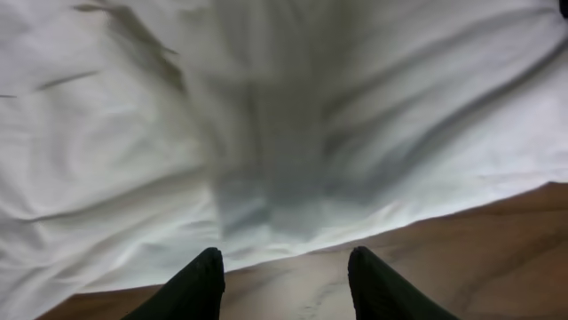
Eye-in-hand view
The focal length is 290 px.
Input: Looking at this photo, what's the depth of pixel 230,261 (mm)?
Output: Depth: 183 mm.
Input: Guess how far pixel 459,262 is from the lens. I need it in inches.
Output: It's roughly 6.8 in from the lens.
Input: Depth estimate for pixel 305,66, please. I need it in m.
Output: It's about 0.170 m away.
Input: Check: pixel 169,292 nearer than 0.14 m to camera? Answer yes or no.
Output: Yes.
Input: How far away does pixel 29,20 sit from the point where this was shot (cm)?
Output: 16.3 cm or so.
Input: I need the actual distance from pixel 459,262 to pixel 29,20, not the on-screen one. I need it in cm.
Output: They're about 28.8 cm apart.
